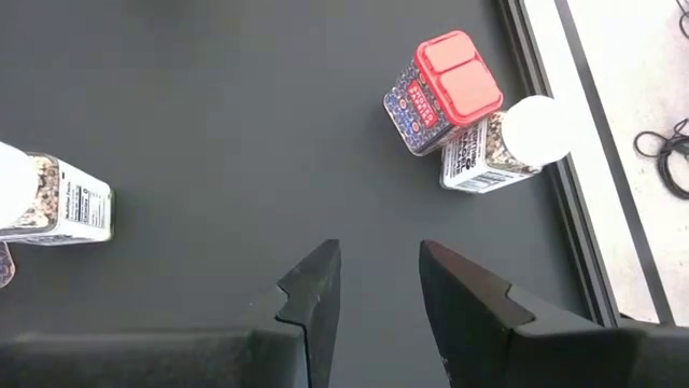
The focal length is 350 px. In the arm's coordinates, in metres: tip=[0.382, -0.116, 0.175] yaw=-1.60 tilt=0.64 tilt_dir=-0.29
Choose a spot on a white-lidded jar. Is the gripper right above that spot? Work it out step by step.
White-lidded jar: at (522, 139)
Spot straight below the gripper: (316, 273)
Error right in the picture ≈ 0.120 m
Error up in the picture ≈ 0.082 m
Picture right, in the arm's axes = (cos(yaw), sin(yaw)) = (cos(-1.60), sin(-1.60)) = (-0.029, -1.000)
Picture up, in the arm's axes = (-sin(yaw), cos(yaw)) = (1.000, -0.029)
Move = error right * picture right + error up * picture up = 0.120 * (-0.029, -1.000) + 0.082 * (1.000, -0.029) = (0.079, -0.122) m
Target = tip + move = (0.382, -0.116) + (0.079, -0.122) = (0.461, -0.238) m
Distance to move = sqrt(0.079^2 + (-0.122)^2) = 0.145 m
Lined up (within 0.02 m)? 0.145 >= 0.02, so no
